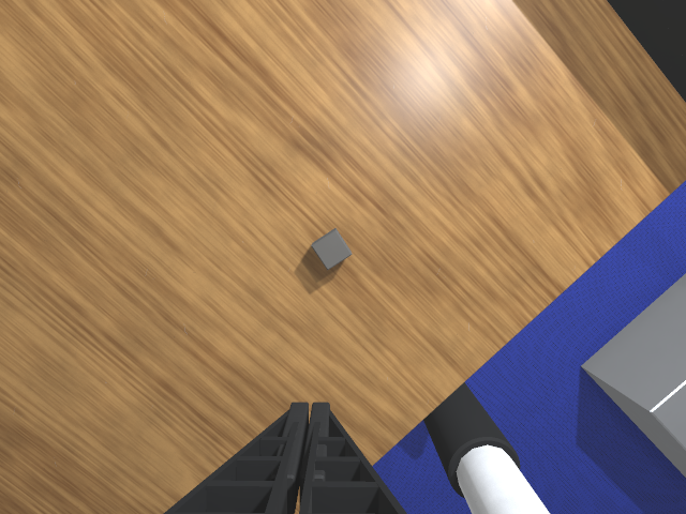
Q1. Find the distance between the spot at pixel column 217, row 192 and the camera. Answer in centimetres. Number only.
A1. 40.4

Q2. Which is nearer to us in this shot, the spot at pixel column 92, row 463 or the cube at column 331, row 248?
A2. cube at column 331, row 248

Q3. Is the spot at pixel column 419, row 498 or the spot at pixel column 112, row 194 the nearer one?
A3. spot at pixel column 112, row 194

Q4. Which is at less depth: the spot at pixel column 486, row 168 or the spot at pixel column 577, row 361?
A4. spot at pixel column 486, row 168

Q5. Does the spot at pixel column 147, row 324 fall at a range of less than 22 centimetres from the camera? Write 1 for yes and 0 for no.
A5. 0

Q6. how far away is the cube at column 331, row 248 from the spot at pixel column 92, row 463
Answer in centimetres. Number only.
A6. 40.0

